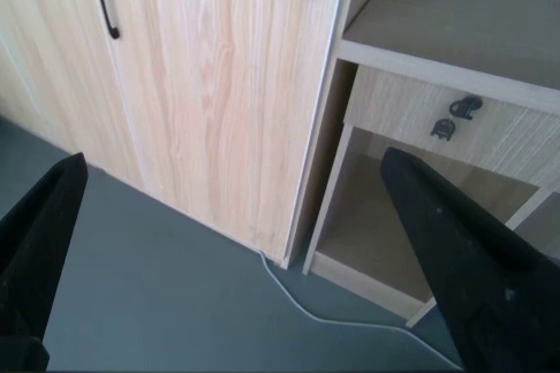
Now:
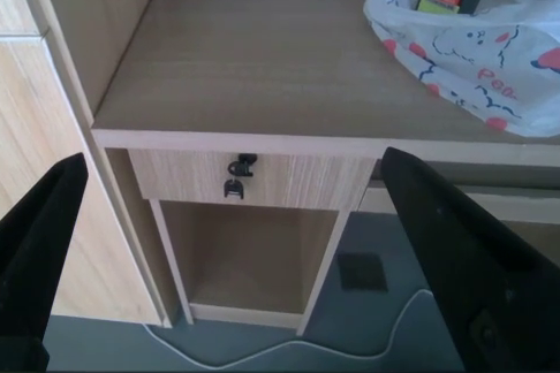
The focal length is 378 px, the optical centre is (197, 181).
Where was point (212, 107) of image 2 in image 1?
[457, 48]
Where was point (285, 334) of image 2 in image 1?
[394, 319]
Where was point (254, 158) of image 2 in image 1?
[479, 103]
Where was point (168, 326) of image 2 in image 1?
[284, 266]
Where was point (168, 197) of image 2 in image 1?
[368, 126]
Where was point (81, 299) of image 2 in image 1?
[227, 208]
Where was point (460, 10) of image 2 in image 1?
out of view
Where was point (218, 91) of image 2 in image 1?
[464, 37]
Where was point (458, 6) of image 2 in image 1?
out of view
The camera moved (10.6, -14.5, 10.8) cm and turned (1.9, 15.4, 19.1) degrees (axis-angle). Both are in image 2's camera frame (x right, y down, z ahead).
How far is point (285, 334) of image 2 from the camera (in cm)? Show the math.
In image 1: (394, 319)
Lens distortion: small
With the camera's turn undone = (394, 319) rotated by (-1.9, -15.4, -19.1) degrees = (313, 268)
Disparity in y = 268 - 334 = -66 px
Pixels from centre = 268 - 181 = 87 px
Depth = (focal length * move down - pixels from centre * move ahead) / disparity = (378 * (-14.5) - 87 * 10.8) / (-66) = (-5481 - 939.6) / (-66) = -6420.6 / (-66) = 97.3 cm
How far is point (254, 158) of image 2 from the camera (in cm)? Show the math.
In image 1: (479, 103)
Lens distortion: small
With the camera's turn undone = (479, 103) rotated by (-1.9, -15.4, -19.1) degrees = (313, 65)
Disparity in y = 65 - 158 = -93 px
Pixels from centre = 65 - 181 = -116 px
Depth = (focal length * move down - pixels from centre * move ahead) / disparity = (378 * (-14.5) - (-116) * 10.8) / (-93) = (-5481 - (-1252.8)) / (-93) = -4228.2 / (-93) = 45.5 cm
